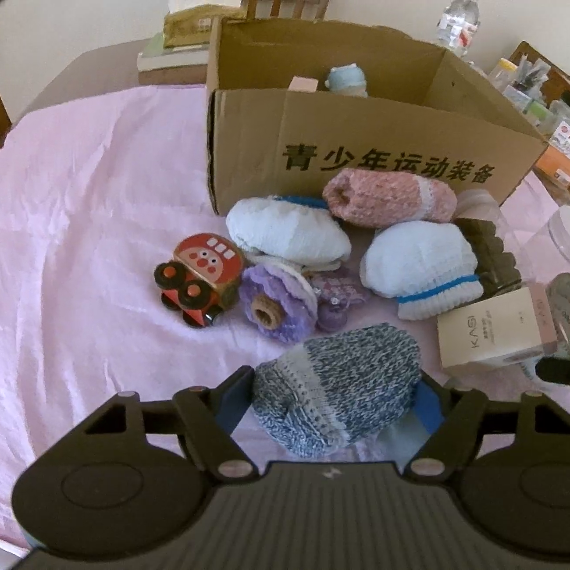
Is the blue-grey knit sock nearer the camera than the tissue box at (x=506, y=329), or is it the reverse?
blue-grey knit sock

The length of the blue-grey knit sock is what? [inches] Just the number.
2.8

